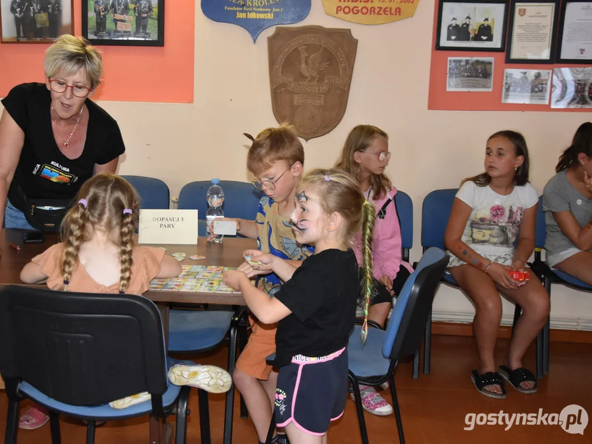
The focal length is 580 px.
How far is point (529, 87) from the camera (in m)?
3.729
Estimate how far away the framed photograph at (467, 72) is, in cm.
373.4
